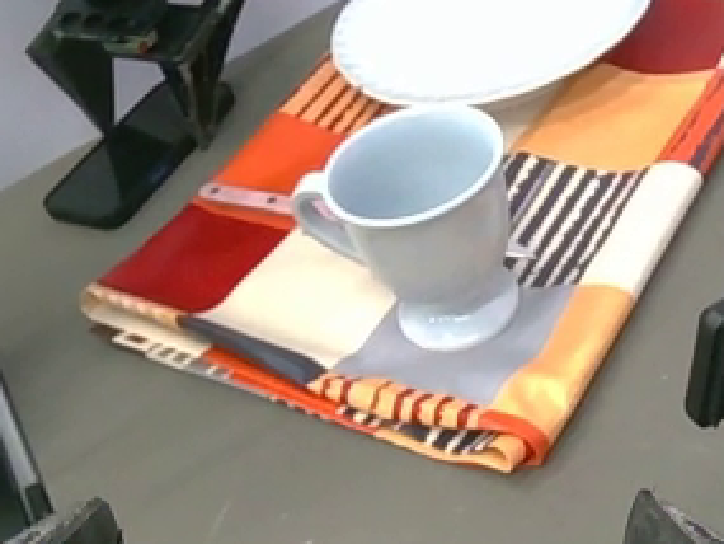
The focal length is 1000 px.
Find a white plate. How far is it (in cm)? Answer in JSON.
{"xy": [494, 11], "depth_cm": 66.8}
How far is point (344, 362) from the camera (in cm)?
51.2
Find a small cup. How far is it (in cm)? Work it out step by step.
Pixel: (400, 181)
Edge pixels: (357, 133), (517, 297)
Size in the image = √((517 − 357)² + (297 − 133)²) = 229 px
Physical size ≈ 11.4 cm
Depth = focal length × physical size / size in the image = 1000 × 11.4 / 229 = 49.8 cm
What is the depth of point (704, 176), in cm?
53.6
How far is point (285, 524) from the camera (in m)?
0.47
